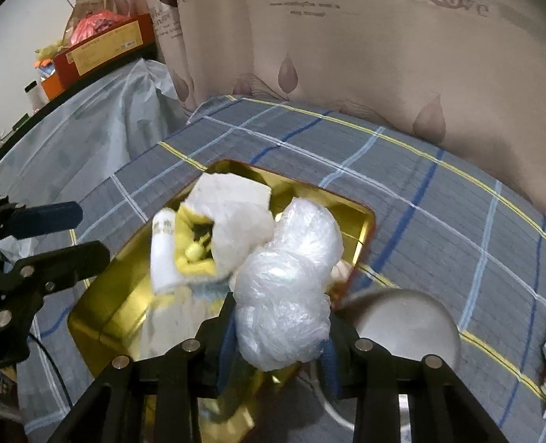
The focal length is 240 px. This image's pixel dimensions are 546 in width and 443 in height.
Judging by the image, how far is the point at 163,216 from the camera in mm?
194

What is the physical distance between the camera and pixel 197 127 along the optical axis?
0.42 m

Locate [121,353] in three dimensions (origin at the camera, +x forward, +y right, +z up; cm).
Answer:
(16.4, -14.0, -11.9)

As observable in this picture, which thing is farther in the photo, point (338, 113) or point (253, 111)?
point (253, 111)

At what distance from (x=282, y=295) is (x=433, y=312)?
0.386 ft

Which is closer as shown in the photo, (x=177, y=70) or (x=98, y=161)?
(x=177, y=70)

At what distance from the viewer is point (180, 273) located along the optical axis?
0.15 m

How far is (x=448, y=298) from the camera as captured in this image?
0.559 feet

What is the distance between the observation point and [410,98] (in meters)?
0.28

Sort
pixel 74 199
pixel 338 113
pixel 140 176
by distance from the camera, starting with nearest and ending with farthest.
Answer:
pixel 140 176 → pixel 338 113 → pixel 74 199

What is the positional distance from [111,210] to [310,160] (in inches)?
11.48

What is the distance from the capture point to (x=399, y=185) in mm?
266

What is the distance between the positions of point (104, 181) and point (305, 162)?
1.128 ft

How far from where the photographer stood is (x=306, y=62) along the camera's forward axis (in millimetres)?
366

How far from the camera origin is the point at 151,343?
125mm

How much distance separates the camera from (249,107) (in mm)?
453

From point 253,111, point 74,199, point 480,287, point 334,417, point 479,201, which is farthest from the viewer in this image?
point 74,199

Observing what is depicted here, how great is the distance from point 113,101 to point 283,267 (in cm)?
81.7

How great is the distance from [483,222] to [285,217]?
275 mm

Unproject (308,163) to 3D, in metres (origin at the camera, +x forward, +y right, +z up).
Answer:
(0.307, 0.047, 0.077)

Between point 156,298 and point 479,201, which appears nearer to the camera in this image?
point 156,298

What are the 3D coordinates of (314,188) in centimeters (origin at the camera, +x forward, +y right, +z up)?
(21.1, 3.7, 2.9)

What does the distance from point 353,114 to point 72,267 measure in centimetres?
43.0
